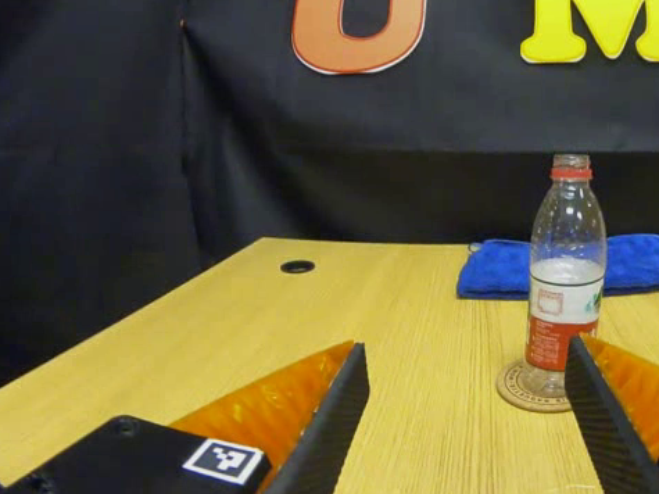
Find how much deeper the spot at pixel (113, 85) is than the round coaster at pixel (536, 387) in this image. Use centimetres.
38.1
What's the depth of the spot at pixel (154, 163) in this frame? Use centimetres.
78.1
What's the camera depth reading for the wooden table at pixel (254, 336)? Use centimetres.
46.2
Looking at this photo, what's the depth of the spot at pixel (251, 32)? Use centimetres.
73.4
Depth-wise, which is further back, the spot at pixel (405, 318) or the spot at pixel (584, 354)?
spot at pixel (405, 318)
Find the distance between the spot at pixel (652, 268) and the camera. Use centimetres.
42.6
